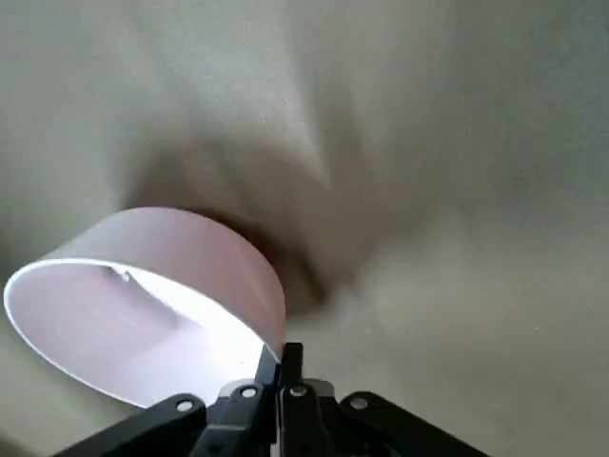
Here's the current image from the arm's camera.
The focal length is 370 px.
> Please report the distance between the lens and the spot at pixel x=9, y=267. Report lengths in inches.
9.3 in or so.
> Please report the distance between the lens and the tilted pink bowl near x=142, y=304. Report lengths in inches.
7.8 in or so.
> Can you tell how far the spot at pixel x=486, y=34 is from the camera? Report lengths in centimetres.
9.9 cm from the camera.
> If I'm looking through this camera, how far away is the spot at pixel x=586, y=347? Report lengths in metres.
0.154 m.
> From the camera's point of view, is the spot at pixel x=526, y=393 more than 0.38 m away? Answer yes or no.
No
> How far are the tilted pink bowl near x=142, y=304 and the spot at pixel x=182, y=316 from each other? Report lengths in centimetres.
~2.3 cm
